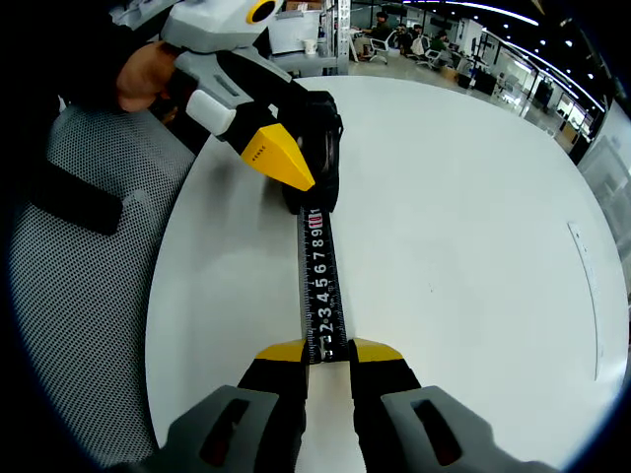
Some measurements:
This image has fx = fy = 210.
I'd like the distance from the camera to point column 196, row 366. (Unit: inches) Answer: 4.6 inches, roughly.
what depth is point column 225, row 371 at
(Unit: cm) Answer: I'd estimate 11.5 centimeters.
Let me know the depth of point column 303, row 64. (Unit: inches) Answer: That's 27.1 inches.
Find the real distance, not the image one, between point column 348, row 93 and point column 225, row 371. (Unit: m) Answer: Straight line: 0.434 meters.
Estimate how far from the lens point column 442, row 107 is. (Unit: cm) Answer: That's 30.2 centimeters.
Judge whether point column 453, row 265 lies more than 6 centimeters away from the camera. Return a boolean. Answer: true
